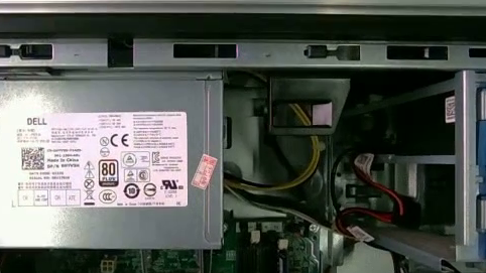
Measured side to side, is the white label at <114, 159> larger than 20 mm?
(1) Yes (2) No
(1)
